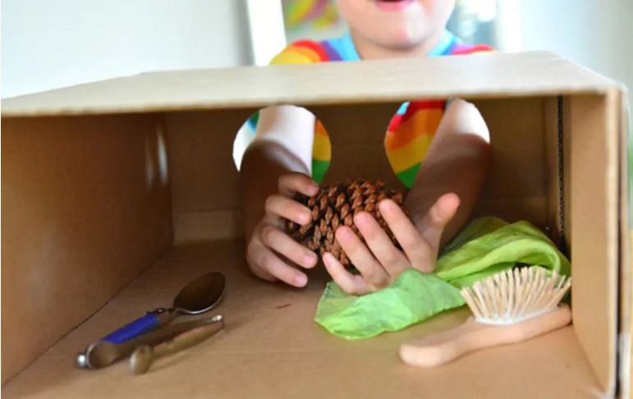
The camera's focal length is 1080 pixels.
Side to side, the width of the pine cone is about 6.4 cm.
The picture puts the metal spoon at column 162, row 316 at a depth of 77.5 cm.
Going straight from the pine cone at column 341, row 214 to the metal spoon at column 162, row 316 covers 16.2 cm.
